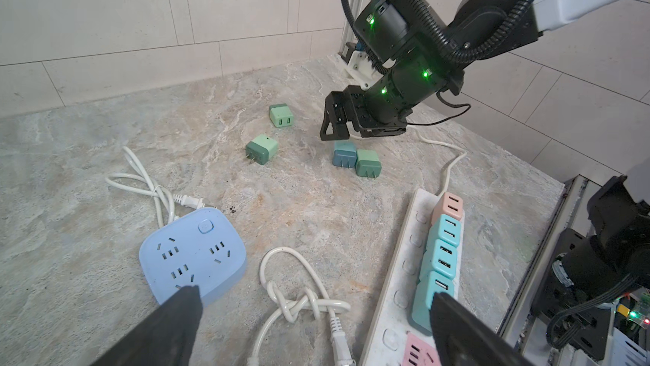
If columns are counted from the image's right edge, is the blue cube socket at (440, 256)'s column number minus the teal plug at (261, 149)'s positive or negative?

negative

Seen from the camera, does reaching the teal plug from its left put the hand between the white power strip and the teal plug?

no

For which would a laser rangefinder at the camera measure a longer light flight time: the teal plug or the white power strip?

the teal plug

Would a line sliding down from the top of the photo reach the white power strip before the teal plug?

no

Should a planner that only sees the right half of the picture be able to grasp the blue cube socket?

yes

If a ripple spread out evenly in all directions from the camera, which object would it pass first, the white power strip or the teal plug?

the white power strip

